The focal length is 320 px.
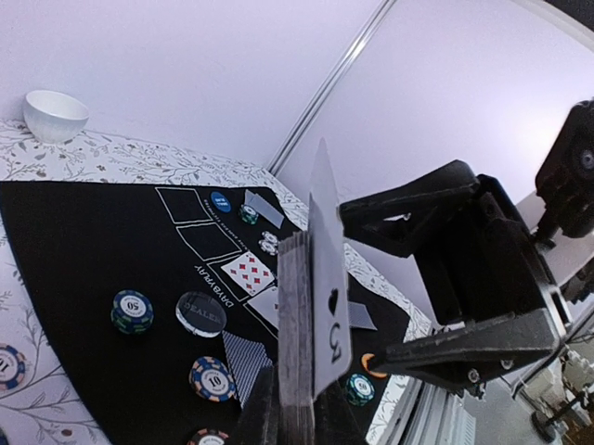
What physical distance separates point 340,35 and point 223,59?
1.334 feet

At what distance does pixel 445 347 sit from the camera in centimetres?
9.6

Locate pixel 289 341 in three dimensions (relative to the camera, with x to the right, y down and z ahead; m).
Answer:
(-0.001, 0.032, 0.078)

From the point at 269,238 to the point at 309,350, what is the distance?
0.534m

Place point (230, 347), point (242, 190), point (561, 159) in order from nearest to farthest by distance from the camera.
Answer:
point (561, 159), point (230, 347), point (242, 190)

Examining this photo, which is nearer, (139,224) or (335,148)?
(139,224)

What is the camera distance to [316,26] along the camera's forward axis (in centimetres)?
75.7

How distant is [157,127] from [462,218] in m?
0.657

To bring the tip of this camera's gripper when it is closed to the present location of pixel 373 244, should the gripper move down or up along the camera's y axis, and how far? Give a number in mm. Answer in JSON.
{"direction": "up", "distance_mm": 38}

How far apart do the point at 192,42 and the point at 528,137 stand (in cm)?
84.8

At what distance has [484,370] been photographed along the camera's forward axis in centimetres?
11.7

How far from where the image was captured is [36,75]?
371 millimetres

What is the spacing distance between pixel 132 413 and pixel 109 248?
196mm

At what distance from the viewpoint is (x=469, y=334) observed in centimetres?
9.8

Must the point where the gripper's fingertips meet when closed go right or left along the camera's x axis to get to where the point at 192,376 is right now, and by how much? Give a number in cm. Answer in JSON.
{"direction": "left", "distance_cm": 9.2}

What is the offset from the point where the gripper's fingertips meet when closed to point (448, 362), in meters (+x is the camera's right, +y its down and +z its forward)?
(0.070, 0.014, 0.029)

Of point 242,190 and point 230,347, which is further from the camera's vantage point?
point 242,190

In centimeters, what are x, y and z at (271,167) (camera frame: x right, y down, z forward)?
(-7.6, -17.2, 105.3)

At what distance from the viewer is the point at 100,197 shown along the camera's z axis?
0.365 metres

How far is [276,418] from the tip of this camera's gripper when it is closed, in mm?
28

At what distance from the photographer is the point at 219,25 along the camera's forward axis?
1.883ft

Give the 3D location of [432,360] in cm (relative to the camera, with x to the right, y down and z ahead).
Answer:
(4.8, 5.0, 9.6)

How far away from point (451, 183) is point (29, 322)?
12.90 inches

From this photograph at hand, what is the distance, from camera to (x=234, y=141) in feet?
2.806

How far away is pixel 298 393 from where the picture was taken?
0.223 feet

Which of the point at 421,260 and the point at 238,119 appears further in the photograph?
the point at 238,119

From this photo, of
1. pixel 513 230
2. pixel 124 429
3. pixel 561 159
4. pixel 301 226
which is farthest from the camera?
pixel 301 226
